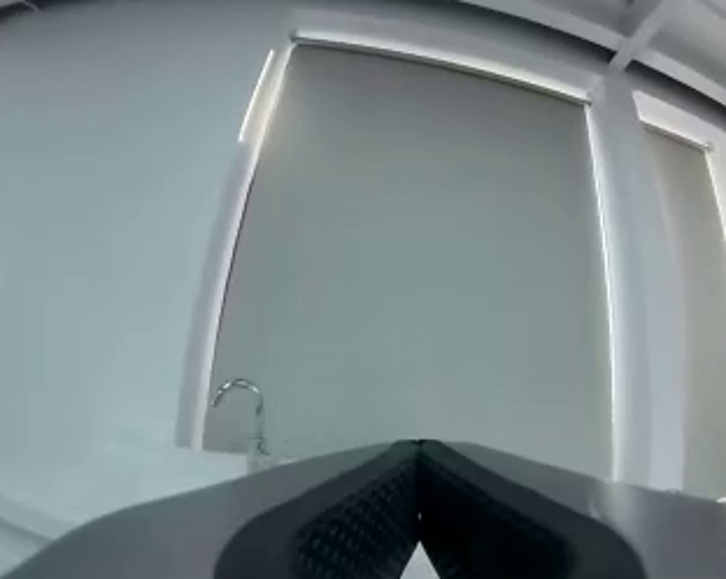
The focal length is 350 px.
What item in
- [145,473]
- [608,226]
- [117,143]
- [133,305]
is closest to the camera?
[145,473]

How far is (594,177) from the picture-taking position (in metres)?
1.36

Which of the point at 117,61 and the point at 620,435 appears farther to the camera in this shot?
the point at 117,61

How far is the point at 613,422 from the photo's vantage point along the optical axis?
111.9cm

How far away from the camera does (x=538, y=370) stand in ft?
3.81

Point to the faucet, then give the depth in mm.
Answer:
[259,440], 872 mm

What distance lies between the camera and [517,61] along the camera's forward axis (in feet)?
4.50

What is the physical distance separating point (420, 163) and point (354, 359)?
78.9 cm

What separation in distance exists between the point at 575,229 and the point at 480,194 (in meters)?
0.45

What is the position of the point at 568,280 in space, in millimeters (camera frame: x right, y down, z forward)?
(815, -33, 1244)

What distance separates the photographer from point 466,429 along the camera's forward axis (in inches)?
43.61

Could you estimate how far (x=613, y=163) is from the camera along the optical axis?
128.4cm

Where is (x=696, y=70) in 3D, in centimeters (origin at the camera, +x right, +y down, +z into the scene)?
(174.9, -118.9, 117.0)

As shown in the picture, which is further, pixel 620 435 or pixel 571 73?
pixel 571 73

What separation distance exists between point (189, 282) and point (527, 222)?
122.8 cm

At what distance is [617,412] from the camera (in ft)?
3.66

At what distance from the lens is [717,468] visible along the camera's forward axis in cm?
105.1

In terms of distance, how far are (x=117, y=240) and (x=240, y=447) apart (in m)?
0.76
